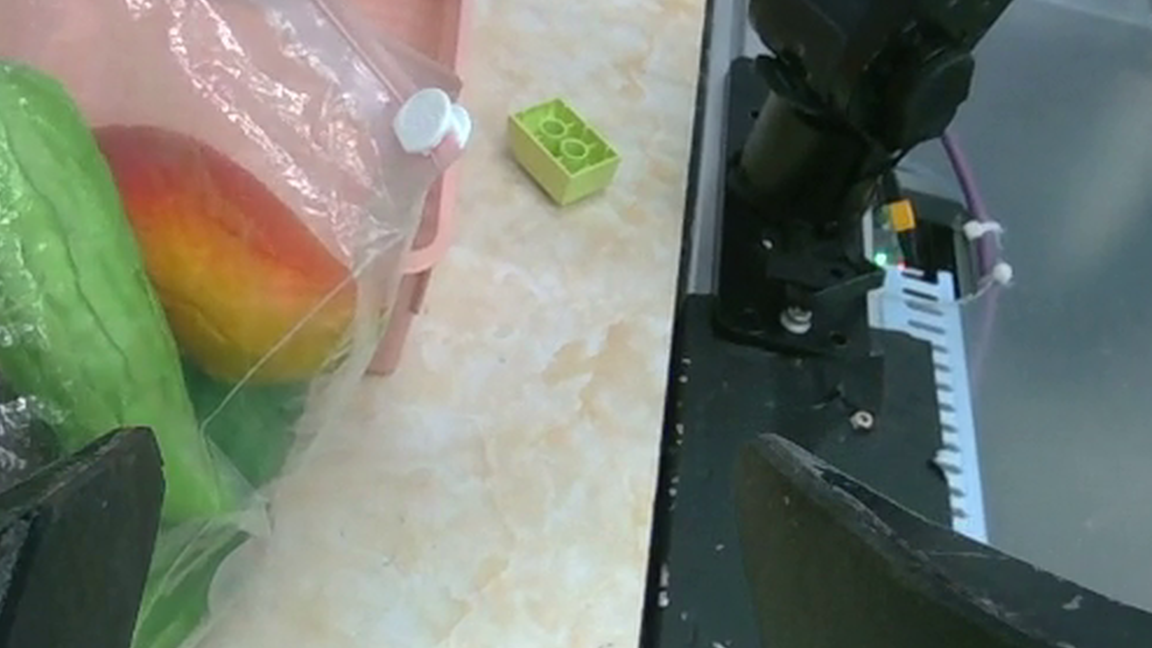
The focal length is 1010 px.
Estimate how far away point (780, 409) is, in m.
0.422
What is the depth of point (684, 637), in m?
0.356
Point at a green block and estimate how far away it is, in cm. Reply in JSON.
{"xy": [563, 150], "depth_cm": 47.2}
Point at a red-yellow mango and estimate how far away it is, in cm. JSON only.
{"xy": [227, 273], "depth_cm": 25.1}
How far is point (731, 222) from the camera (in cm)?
47.4
